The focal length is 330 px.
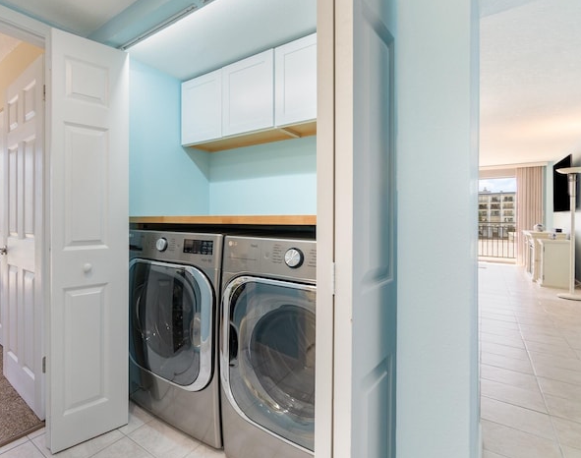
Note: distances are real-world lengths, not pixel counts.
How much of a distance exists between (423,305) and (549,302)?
4.86m

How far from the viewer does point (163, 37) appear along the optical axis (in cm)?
197

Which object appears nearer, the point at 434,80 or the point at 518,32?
the point at 434,80

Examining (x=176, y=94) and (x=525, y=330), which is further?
(x=525, y=330)

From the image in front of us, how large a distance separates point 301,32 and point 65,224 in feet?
5.46

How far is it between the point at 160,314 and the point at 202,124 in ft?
4.58

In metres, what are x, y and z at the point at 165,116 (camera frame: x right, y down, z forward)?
(-0.95, -0.86, 2.46)

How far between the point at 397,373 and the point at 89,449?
1.56m

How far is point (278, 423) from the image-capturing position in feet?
4.35

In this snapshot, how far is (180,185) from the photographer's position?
255 cm

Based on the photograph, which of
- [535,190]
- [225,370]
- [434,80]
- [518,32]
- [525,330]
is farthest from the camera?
[535,190]

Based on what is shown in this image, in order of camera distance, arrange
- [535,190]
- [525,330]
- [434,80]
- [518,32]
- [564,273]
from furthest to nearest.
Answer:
[535,190] → [564,273] → [525,330] → [518,32] → [434,80]

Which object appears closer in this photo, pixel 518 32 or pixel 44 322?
pixel 44 322

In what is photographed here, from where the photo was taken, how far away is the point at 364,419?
84 centimetres

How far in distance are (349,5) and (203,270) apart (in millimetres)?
1218

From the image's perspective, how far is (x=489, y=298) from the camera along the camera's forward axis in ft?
15.6

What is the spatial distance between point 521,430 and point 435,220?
1685 millimetres

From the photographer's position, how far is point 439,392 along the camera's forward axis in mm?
965

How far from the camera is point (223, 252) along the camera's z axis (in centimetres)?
151

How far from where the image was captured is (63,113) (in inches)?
61.3

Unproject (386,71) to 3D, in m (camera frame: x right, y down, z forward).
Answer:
(0.29, -0.47, 0.96)

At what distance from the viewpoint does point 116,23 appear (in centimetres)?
168

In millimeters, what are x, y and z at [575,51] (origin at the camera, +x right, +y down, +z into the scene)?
(2287, -1426, 2629)
